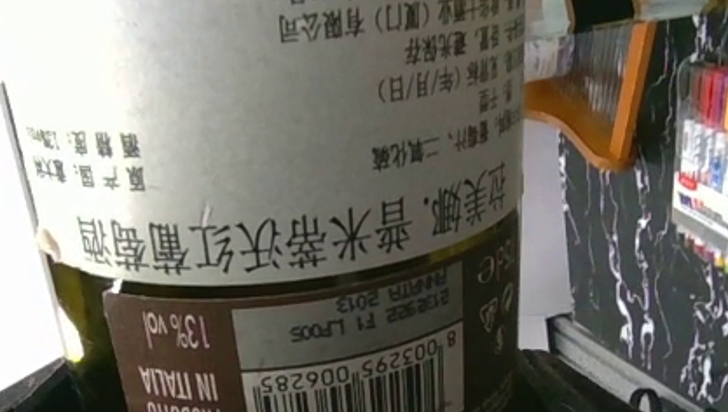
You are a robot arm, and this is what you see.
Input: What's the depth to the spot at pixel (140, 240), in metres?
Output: About 0.082 metres.
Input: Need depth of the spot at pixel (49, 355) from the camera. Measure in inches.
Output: About 31.6 inches.
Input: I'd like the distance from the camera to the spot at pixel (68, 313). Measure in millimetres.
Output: About 94 millimetres.
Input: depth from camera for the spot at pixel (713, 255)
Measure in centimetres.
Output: About 57.5 centimetres.
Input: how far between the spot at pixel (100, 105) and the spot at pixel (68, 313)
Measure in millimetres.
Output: About 31 millimetres.
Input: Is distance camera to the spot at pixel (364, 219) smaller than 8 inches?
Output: Yes.
